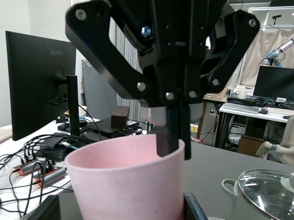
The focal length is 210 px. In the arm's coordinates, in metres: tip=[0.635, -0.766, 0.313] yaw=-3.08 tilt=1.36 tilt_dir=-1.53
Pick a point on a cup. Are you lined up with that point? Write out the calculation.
Cup: at (128, 197)
Going straight down, the gripper lands at: (121, 207)
Gap right in the image ≈ 0.003 m
Gap up in the image ≈ -0.046 m (measured in the arm's xy plane; from this camera angle, the point appears above the landing spot)
Image right, in the arm's axes = (cos(yaw), sin(yaw)) = (cos(-3.08), sin(-3.08)) = (-0.998, -0.062)
Image up, in the arm's axes = (-sin(yaw), cos(yaw)) = (0.062, -0.998)
Move = gap right * image right + gap up * image up = 0.003 * (-0.998, -0.062) + (-0.046) * (0.062, -0.998) = (-0.006, 0.046) m
Target = tip + move = (0.635, -0.766) + (-0.006, 0.046) = (0.629, -0.720) m
Distance to move = sqrt((-0.006)^2 + 0.046^2) = 0.046 m
Lined up (within 0.02 m)? 0.046 >= 0.02, so no
